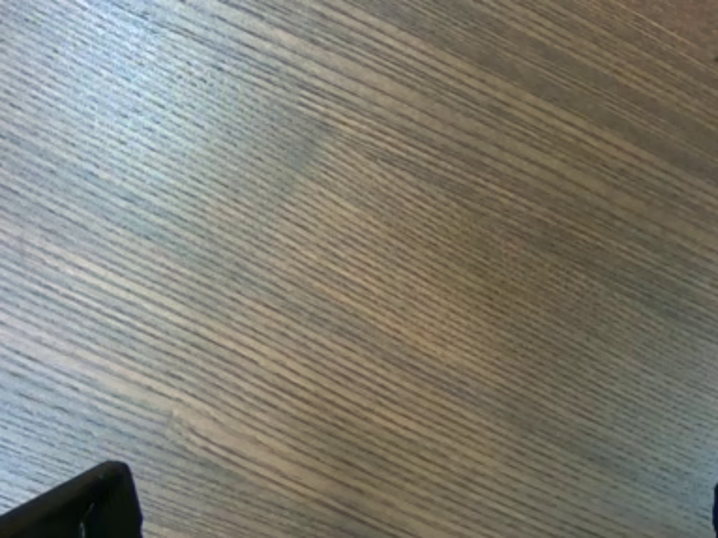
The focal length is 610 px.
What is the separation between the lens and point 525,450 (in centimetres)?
18.2

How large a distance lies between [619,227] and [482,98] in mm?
56

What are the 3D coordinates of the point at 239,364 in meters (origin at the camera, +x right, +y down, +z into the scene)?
(-0.034, 0.028, 0.181)

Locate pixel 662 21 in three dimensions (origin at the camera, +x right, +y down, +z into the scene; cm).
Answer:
(8.9, -7.3, 16.8)

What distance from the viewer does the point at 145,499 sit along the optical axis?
185 mm

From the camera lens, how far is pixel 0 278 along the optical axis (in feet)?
0.585

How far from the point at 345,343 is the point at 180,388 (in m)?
0.049

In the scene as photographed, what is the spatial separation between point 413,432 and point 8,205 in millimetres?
128

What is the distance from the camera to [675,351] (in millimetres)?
179

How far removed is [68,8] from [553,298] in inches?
6.10

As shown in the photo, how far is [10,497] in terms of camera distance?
18.5 centimetres

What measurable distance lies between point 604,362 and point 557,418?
0.074 ft

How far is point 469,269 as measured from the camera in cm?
17.7

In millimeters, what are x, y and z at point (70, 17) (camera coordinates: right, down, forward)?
(-75, -66, 171)

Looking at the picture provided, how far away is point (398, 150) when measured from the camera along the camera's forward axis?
17.4 centimetres

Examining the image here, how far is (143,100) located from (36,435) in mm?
99

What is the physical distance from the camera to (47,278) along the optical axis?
0.585 ft

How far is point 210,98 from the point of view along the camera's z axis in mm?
173
